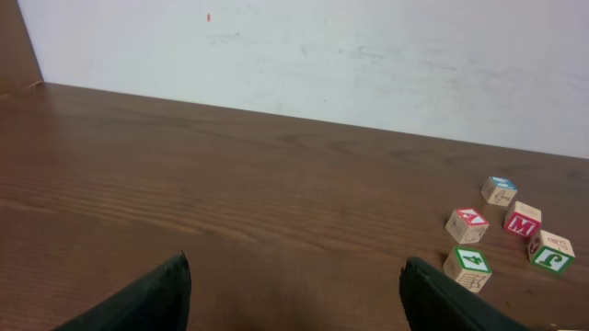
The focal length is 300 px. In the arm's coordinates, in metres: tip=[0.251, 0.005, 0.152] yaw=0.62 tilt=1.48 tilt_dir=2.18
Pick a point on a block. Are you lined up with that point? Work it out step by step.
Block: pixel (467, 268)
Spot straight below the gripper: below the picture
Offset right in the picture ~ 0.182 m
Offset up in the picture ~ 0.128 m
Picture right, in the arm's axes = (cos(yaw), sin(yaw)) = (cos(0.62), sin(0.62)) = (0.814, 0.581)
Picture up, in the arm's axes = (-sin(yaw), cos(yaw)) = (-0.581, 0.814)
Move = offset right * picture right + offset up * picture up = 0.182 * (0.814, 0.581) + 0.128 * (-0.581, 0.814) = (0.074, 0.210) m
Goal = tip + move = (0.251, 0.005) + (0.074, 0.210) = (0.325, 0.215) m
Distance to move = sqrt(0.074**2 + 0.210**2) = 0.223 m
Lined up (within 0.02 m)? 0.223 >= 0.02, so no
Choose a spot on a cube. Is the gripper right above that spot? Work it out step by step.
Cube: pixel (467, 225)
Spot straight below the gripper: below the picture
Offset right in the picture ~ 0.215 m
Offset up in the picture ~ 0.192 m
Picture right, in the arm's axes = (cos(yaw), sin(yaw)) = (cos(0.62), sin(0.62)) = (0.814, 0.581)
Picture up, in the arm's axes = (-sin(yaw), cos(yaw)) = (-0.581, 0.814)
Move = offset right * picture right + offset up * picture up = 0.215 * (0.814, 0.581) + 0.192 * (-0.581, 0.814) = (0.063, 0.281) m
Goal = tip + move = (0.251, 0.005) + (0.063, 0.281) = (0.314, 0.286) m
Distance to move = sqrt(0.063**2 + 0.281**2) = 0.288 m
Lined up (within 0.02 m)? 0.288 >= 0.02, so no
